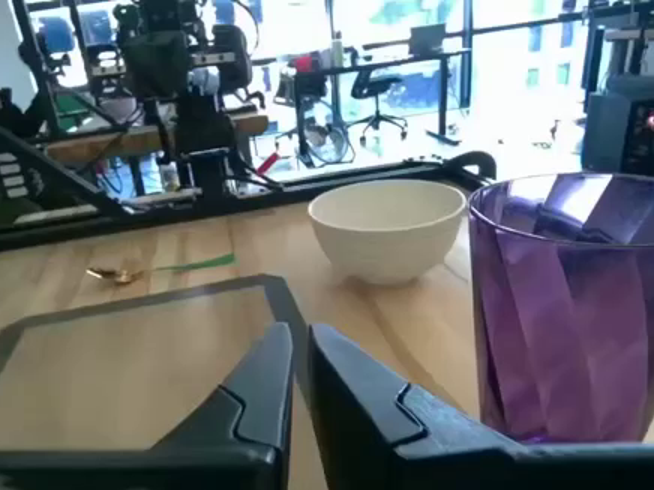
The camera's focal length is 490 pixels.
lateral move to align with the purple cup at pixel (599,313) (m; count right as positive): 0.108
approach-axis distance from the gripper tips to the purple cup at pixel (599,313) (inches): 2.3
